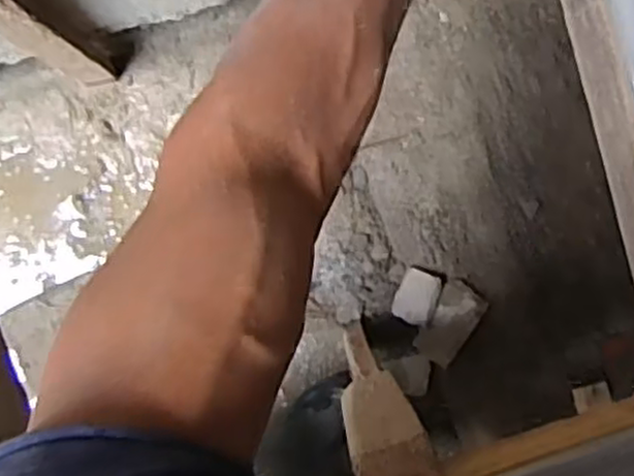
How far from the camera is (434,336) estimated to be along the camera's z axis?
1.312 metres

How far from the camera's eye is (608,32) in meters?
0.481

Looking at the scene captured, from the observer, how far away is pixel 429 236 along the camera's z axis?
1.336 metres

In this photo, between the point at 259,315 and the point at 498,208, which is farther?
the point at 498,208

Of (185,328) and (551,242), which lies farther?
(551,242)

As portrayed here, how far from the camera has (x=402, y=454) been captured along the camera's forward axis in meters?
0.503

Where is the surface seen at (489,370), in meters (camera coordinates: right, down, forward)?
(0.320, 0.243, 1.323)

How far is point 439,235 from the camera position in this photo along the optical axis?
1.333m

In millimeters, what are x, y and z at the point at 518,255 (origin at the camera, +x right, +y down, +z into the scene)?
(369, 32, 1316)

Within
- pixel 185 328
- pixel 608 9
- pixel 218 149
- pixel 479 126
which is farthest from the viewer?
pixel 479 126

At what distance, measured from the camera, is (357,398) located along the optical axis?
26.61 inches

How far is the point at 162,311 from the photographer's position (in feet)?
0.951

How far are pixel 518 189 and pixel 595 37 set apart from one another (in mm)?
834

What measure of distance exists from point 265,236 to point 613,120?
30.7 centimetres

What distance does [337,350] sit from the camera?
138.3cm

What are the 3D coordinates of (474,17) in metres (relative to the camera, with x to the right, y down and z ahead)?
(0.283, -0.389, 1.322)

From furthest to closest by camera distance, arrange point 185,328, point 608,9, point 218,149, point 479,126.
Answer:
point 479,126 > point 608,9 > point 218,149 > point 185,328

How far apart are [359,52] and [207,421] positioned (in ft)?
0.722

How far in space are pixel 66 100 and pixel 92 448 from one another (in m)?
1.249

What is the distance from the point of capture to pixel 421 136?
1328 millimetres

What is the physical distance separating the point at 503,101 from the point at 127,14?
623 mm

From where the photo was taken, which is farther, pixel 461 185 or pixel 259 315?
pixel 461 185

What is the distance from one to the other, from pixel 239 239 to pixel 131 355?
0.215ft
